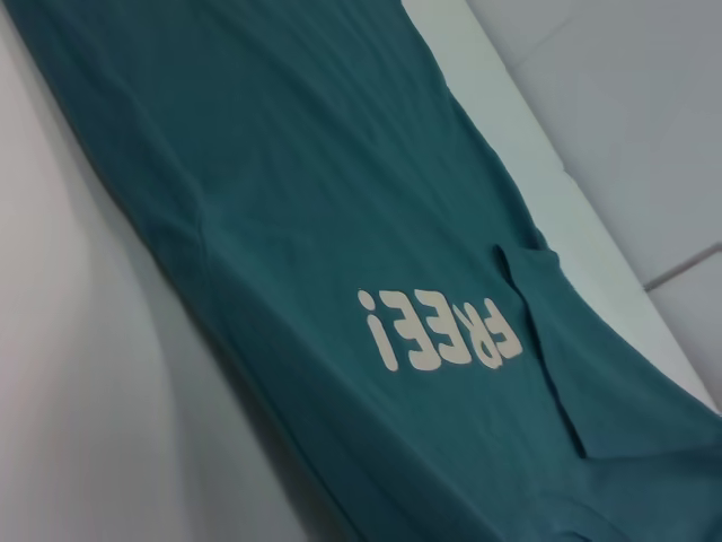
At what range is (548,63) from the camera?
100.5 centimetres

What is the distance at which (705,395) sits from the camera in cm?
81.8

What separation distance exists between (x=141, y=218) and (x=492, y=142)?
0.55 metres

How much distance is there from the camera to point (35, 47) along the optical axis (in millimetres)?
313

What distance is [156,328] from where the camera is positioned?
273 mm

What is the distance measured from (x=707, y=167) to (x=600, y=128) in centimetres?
15.1

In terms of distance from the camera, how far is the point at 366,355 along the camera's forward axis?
13.83 inches

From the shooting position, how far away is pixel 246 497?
259 mm

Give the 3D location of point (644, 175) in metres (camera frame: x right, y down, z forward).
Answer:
(0.382, -0.132, 0.911)

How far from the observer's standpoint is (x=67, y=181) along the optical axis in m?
0.28

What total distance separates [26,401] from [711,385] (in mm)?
837

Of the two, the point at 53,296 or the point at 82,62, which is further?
the point at 82,62

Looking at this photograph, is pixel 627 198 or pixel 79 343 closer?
pixel 79 343

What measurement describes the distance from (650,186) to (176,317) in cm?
78.4

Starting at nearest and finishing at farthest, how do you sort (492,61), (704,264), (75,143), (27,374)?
(27,374), (75,143), (704,264), (492,61)

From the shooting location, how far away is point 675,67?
2.927 ft

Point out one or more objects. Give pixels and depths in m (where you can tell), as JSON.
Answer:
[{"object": "table", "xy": [91, 429], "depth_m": 0.229}, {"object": "shirt", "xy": [340, 226]}]

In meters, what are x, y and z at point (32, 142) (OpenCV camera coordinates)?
(-0.131, -0.054, 0.282)
